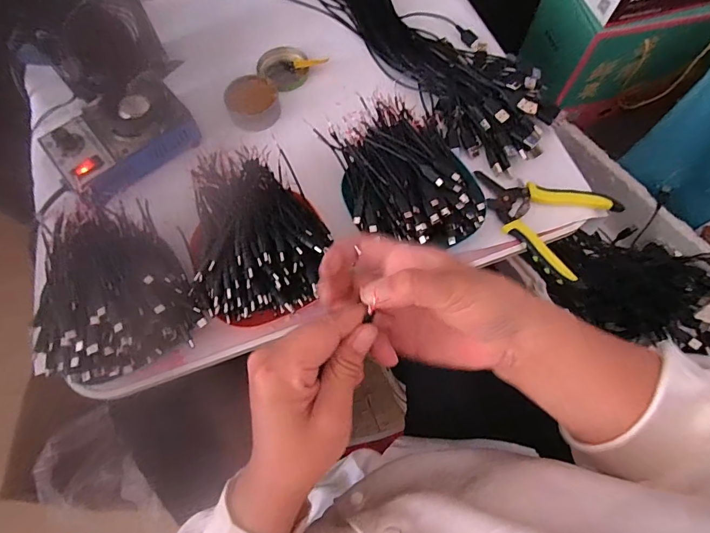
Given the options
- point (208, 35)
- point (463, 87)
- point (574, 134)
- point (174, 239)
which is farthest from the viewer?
point (574, 134)

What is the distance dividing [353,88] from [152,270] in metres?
0.326

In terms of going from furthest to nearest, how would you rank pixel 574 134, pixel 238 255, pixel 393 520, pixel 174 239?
pixel 574 134
pixel 174 239
pixel 238 255
pixel 393 520

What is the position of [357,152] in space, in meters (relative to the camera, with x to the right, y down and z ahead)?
(0.003, -0.120, 0.453)

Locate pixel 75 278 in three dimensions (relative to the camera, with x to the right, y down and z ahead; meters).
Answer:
(-0.253, 0.011, 0.390)

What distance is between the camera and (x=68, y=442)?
65.7cm

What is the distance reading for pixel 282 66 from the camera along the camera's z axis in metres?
0.561

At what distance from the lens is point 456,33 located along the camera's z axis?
575mm

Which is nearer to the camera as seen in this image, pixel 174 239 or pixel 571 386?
pixel 571 386

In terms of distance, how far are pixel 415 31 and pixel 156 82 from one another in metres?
0.330

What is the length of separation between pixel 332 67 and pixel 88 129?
0.993 feet

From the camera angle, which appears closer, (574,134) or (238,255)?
(238,255)

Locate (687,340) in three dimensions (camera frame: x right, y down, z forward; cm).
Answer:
(46.2, 10.3, 59.9)

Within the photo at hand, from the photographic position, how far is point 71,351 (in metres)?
0.378

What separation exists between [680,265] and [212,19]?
31.54 inches

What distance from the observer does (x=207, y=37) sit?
59.4 centimetres

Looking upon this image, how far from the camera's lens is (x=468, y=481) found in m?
0.292

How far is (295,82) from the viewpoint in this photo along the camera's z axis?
0.562m

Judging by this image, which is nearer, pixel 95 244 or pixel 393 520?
pixel 393 520

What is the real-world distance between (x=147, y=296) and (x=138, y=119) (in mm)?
220

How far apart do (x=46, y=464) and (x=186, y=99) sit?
21.99 inches

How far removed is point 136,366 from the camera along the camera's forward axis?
394mm

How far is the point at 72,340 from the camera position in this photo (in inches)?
14.85
